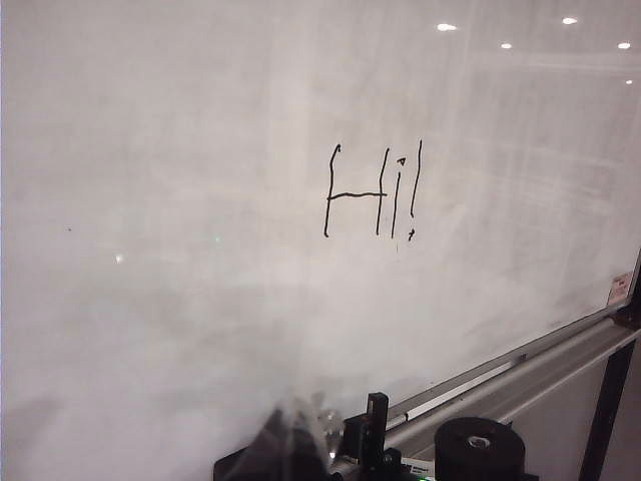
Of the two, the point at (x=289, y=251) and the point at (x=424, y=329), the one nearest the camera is the point at (x=289, y=251).
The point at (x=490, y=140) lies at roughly 54.3 cm from the camera.
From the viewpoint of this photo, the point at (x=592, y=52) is 62.9 cm away.
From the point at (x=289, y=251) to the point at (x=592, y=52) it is 52.9 cm.
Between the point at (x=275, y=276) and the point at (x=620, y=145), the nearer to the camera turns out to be the point at (x=275, y=276).
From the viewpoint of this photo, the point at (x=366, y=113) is 41.5 cm away.
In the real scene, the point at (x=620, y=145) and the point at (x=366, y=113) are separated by 58.9 cm, point to point.
